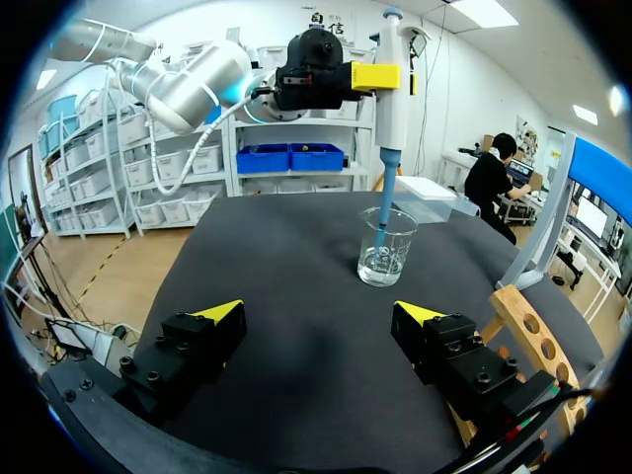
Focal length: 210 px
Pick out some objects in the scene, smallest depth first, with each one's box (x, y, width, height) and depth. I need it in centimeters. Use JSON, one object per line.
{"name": "glass beaker", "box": [357, 207, 61, 80], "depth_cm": 21.8}
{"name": "white plastic bin", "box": [157, 151, 33, 29], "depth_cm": 138.4}
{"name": "blue plastic bin", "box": [236, 144, 54, 30], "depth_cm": 146.9}
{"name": "white plastic bin", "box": [193, 143, 29, 32], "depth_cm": 148.6}
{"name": "white plastic bin", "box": [136, 196, 29, 30], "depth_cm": 149.0}
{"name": "blue plastic bin", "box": [290, 143, 54, 28], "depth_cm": 150.6}
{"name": "white plastic bin", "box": [159, 190, 30, 33], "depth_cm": 154.9}
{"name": "white plastic bin", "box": [183, 185, 39, 38], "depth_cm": 160.2}
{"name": "white plastic bin", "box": [278, 179, 36, 15], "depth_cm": 189.7}
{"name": "white plastic bin", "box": [243, 180, 34, 16], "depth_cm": 190.0}

